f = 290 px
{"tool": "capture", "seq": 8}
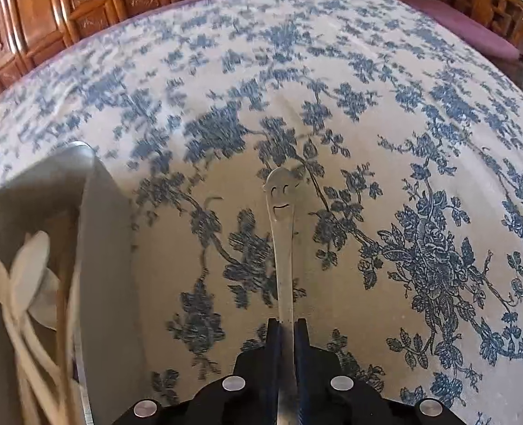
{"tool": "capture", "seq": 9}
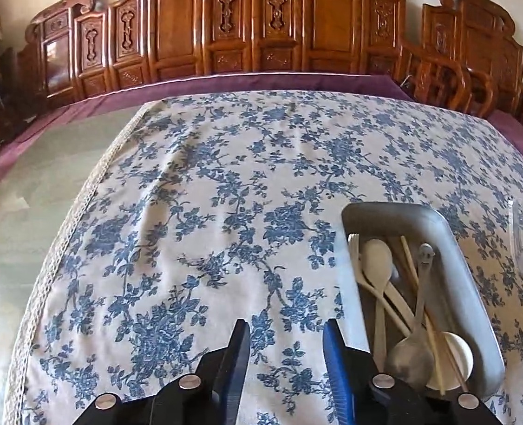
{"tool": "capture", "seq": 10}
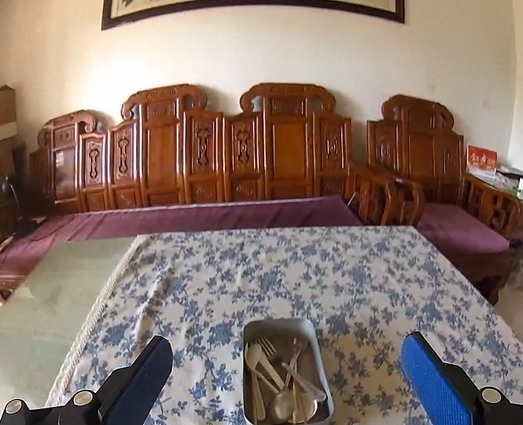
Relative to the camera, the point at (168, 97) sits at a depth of 148.0 centimetres.
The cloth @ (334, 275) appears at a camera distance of 69.2 centimetres.
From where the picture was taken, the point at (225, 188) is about 156.8 centimetres away.
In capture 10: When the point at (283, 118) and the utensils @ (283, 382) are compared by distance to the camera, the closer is the utensils @ (283, 382).
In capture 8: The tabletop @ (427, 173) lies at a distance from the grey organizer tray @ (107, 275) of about 20.9 centimetres.
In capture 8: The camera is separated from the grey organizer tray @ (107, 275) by 12.3 centimetres.
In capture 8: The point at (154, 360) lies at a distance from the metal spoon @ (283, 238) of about 9.5 centimetres.
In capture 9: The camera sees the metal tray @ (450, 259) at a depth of 24.6 centimetres.
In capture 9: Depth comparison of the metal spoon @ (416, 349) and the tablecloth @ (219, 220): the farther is the tablecloth.
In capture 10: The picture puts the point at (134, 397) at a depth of 7.4 centimetres.
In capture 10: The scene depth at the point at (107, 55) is 139.4 centimetres.
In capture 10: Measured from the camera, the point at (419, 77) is 145.3 centimetres away.
